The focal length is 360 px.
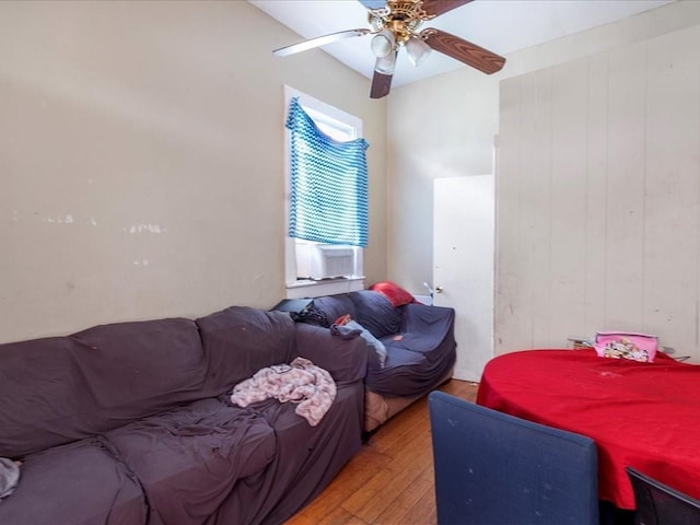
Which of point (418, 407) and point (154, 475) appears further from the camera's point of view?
point (418, 407)

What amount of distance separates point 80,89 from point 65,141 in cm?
29

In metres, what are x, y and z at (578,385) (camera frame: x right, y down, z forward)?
(0.86, 0.46, 1.35)

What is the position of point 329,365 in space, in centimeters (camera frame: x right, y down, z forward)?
(-13, 67, 232)

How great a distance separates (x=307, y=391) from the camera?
1.98m

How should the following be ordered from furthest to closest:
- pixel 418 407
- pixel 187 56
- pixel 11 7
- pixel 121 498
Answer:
pixel 418 407 → pixel 187 56 → pixel 11 7 → pixel 121 498

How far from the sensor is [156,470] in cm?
136

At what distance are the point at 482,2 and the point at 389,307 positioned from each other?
2586mm

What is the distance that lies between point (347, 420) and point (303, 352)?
57 centimetres

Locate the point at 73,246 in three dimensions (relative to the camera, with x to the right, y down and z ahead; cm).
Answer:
(-142, -8, 184)

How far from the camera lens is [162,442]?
60.8 inches

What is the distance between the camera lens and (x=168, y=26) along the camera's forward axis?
220cm

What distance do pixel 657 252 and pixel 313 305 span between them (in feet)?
7.04

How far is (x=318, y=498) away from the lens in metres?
1.89

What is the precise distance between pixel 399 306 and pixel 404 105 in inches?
89.3

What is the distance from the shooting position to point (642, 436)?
98cm

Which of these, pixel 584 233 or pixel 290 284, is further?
pixel 290 284

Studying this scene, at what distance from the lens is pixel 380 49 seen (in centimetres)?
180

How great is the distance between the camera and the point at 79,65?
1.85 m

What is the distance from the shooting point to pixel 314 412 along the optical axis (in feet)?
6.11

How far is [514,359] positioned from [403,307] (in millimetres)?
2027

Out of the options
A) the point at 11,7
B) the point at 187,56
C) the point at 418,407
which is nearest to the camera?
the point at 11,7

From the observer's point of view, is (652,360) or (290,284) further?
(290,284)
